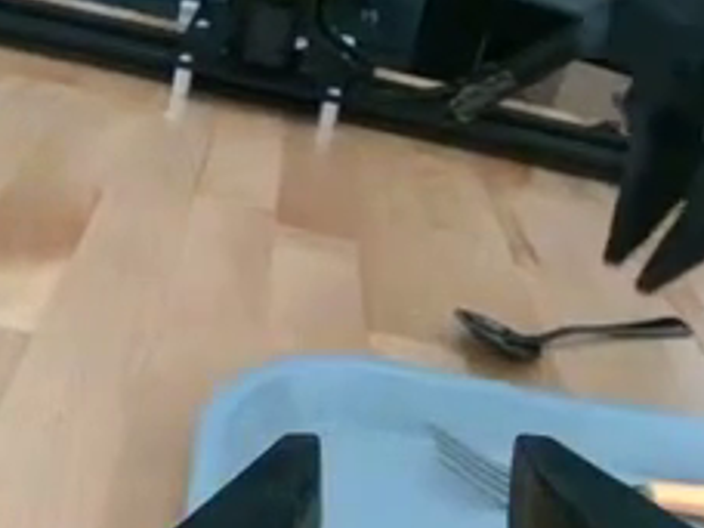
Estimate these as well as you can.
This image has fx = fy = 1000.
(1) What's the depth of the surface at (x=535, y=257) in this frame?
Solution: about 0.616 metres
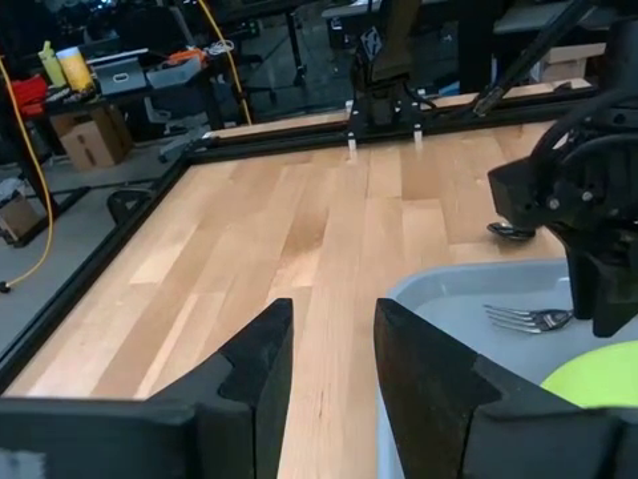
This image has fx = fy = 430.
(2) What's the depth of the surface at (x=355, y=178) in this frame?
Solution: about 0.658 metres
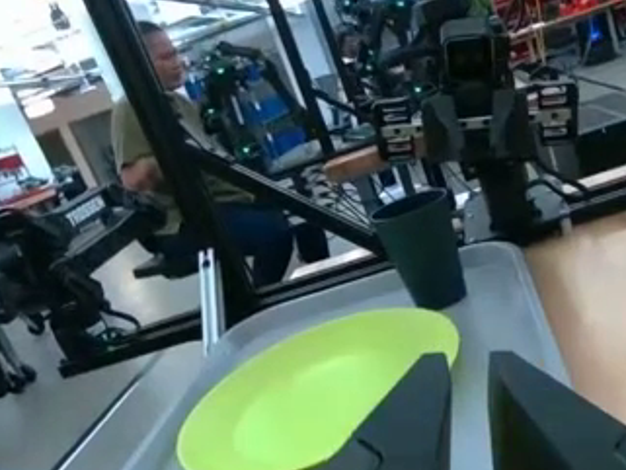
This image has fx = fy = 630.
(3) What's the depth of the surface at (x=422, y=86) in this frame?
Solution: about 0.621 metres
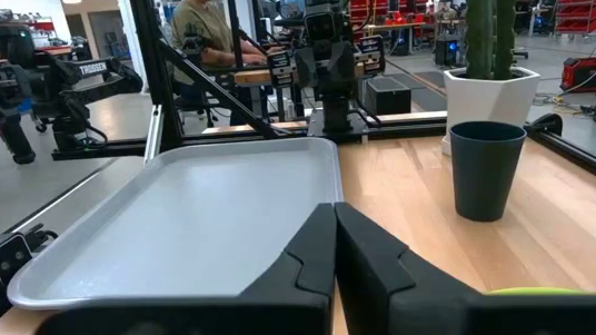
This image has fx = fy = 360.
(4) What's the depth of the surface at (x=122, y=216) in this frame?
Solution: about 0.531 metres
